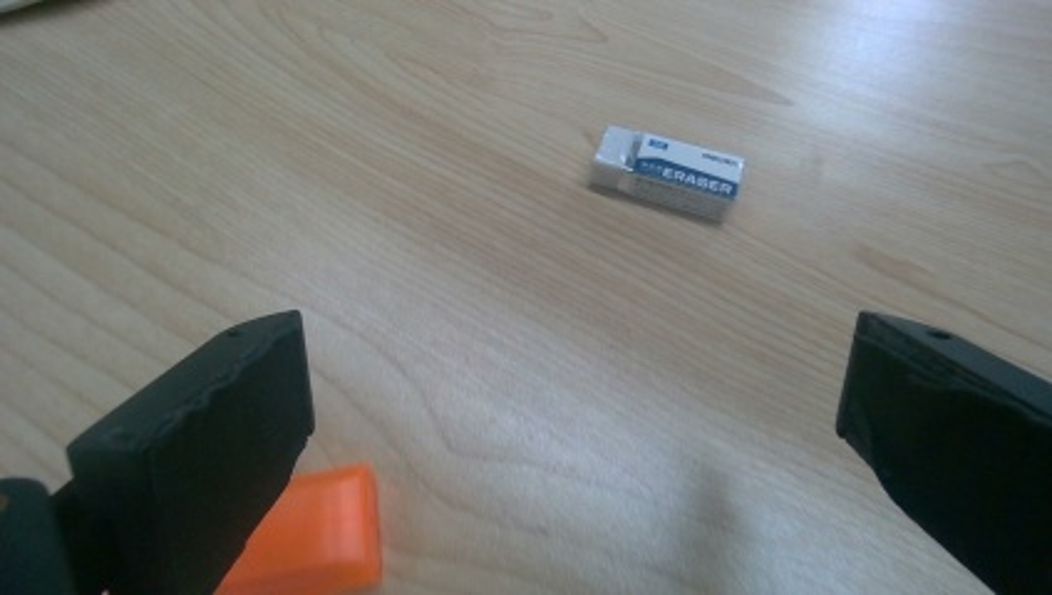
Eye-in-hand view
Is the 3.8 centimeters opening of the gripper wide enough for the small eraser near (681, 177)? Yes or no? Answer: Yes
To place the orange cap near (311, 551) at the small eraser, which direction across the image would it travel, left or right? Answer: right
Which is it in the photo: is the orange cap near (311, 551) up or down from the small eraser? Answer: down
When the orange cap near (311, 551) is moved over to the small eraser, does it end up farther from the camera or closer to it? Answer: farther
